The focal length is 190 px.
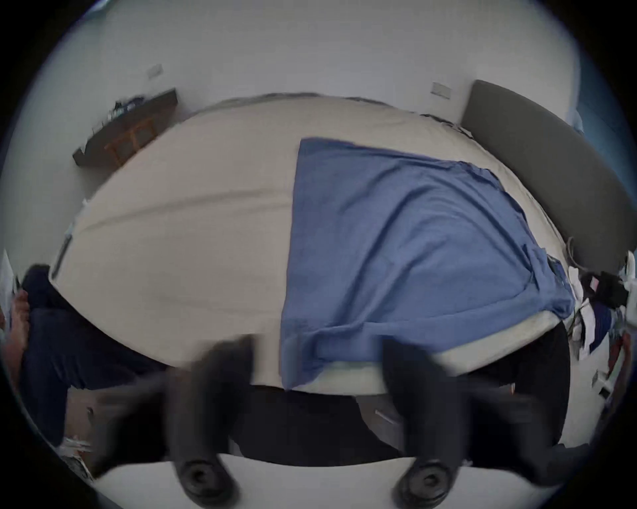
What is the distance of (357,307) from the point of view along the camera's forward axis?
186 millimetres

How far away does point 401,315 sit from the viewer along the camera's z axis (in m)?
0.181

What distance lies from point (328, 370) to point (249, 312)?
9.4cm

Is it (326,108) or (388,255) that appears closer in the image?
(388,255)

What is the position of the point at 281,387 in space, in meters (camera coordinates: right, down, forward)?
(-0.032, 0.115, 0.135)

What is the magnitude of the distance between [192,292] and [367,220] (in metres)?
0.246

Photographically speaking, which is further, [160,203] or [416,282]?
[160,203]

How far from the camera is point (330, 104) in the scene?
2.613 ft

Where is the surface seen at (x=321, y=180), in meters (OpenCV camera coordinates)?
(0.005, -0.134, 0.319)

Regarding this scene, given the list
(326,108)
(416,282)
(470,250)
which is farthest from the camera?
(326,108)

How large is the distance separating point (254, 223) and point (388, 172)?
0.291m

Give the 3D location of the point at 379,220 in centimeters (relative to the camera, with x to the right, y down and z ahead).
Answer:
(8.8, -5.1, 26.5)

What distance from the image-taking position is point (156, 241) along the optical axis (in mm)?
219

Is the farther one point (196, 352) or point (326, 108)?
point (326, 108)

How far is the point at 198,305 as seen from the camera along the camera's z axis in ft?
0.570

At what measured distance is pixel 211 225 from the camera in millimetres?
243

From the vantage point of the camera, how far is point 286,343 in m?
0.153

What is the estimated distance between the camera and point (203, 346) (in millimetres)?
149

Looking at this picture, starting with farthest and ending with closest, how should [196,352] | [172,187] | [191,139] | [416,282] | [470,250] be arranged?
1. [191,139]
2. [172,187]
3. [470,250]
4. [416,282]
5. [196,352]

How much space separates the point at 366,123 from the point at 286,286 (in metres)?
0.703

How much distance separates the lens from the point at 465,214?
30.5cm

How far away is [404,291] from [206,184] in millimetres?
376

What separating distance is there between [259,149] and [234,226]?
266 mm
